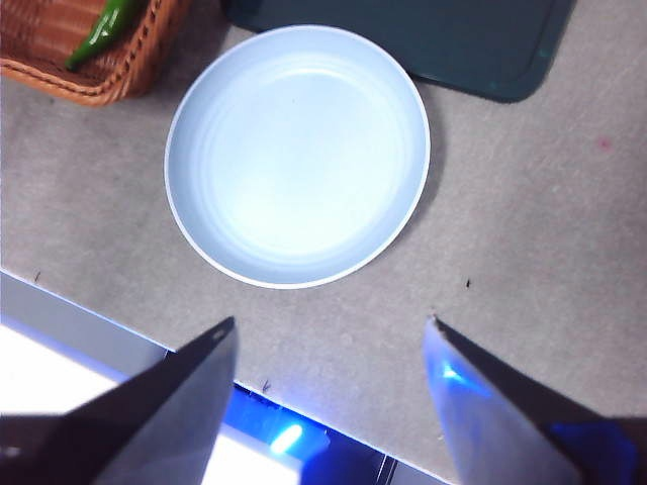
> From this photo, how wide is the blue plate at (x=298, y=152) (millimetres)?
195
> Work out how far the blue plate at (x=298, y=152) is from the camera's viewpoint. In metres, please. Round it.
0.36
